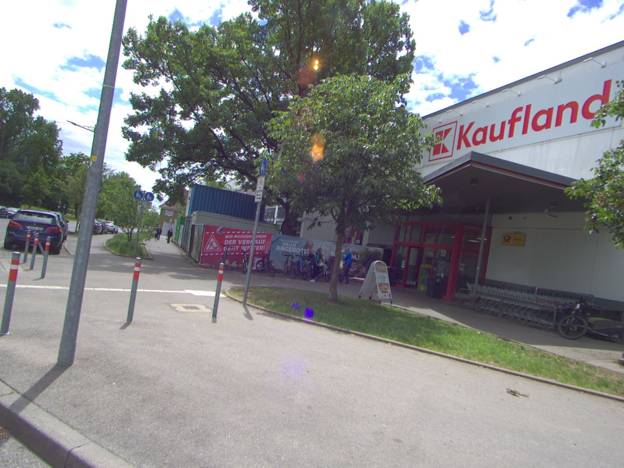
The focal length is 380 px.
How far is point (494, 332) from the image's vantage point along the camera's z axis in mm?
9866

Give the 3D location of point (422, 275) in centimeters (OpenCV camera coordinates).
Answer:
(643, 232, 2267)

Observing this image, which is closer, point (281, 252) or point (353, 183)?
point (353, 183)

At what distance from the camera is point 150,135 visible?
22528 mm

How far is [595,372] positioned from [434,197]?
583cm

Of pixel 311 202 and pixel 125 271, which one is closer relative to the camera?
pixel 311 202

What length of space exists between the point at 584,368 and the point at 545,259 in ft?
35.5

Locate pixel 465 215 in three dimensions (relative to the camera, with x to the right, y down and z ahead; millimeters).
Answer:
(7986, -947, 20475)

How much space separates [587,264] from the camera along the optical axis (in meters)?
14.7

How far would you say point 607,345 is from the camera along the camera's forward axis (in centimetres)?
1079

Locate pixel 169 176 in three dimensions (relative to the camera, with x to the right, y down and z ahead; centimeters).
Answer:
(-806, -314, 2152)

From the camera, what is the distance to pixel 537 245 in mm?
16592

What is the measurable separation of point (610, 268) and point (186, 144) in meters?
18.7

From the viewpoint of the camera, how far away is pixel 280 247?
2019 cm

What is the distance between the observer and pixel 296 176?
9.69m

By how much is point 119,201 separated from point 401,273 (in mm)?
16311

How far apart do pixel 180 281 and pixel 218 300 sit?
365cm

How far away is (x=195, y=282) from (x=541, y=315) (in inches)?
453

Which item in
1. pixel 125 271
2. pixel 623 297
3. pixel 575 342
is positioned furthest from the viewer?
pixel 623 297

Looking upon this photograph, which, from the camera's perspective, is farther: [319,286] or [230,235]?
[230,235]

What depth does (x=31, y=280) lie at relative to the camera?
8.29 metres

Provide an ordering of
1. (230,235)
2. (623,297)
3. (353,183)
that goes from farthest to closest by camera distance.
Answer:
1. (230,235)
2. (623,297)
3. (353,183)

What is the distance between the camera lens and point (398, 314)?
1068cm
